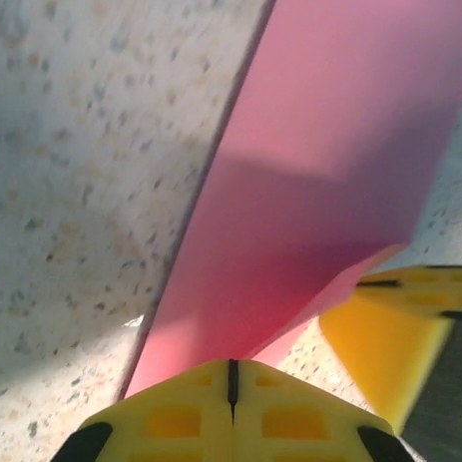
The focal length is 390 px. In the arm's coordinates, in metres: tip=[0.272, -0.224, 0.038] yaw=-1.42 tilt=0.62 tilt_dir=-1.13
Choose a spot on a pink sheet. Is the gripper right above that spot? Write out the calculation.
Pink sheet: pixel (355, 87)
Spot straight below the gripper: (183, 333)
Gap right in the image ≈ 0.064 m
Gap up in the image ≈ 0.070 m
Image right, in the arm's axes = (cos(yaw), sin(yaw)) = (cos(-1.42), sin(-1.42)) = (0.150, -0.989)
Image up, in the arm's axes = (-sin(yaw), cos(yaw)) = (0.989, 0.150)
Move = gap right × image right + gap up × image up = 0.064 × (0.150, -0.989) + 0.070 × (0.989, 0.150) = (0.079, -0.053) m
Target = tip + move = (0.272, -0.224) + (0.079, -0.053) = (0.351, -0.277) m
Length of the move = √(0.079² + (-0.053)²) = 0.095 m
Lined up (within 0.02 m)? 0.095 ≥ 0.02, so no
